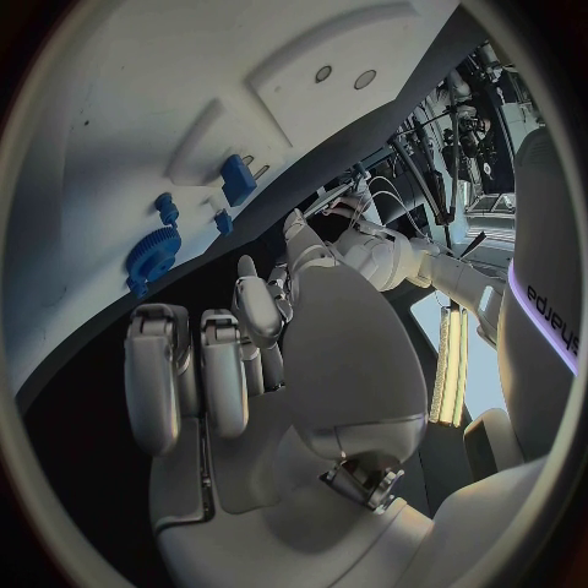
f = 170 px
Can you tell how far point [175, 188] is from the camera? 9.5 centimeters
Can you tell how far point [162, 210] is from the camera? 9.2 centimeters
Can you tell how far point [337, 124] is from the camera? 14.8 centimeters
Can you tell how far point [145, 251] is from the camera? 11.2 centimeters
Can you tell how far point [192, 237] is from the camera? 19.6 centimeters
